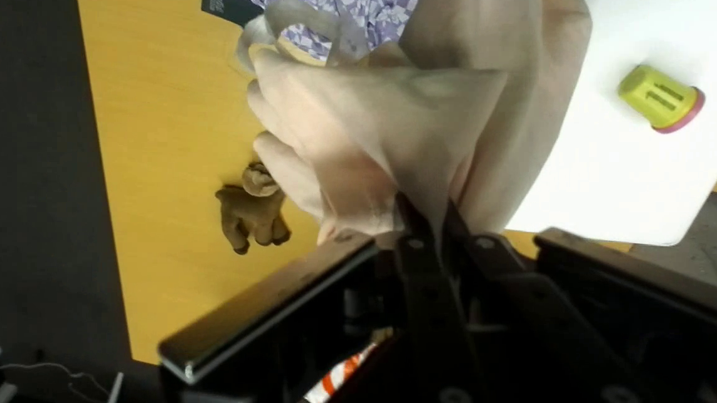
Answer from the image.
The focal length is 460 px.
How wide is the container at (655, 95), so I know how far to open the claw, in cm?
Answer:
4.5 centimetres
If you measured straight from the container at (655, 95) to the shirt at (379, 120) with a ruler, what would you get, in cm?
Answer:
39.4 centimetres
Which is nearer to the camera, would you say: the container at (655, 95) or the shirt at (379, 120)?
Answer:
the shirt
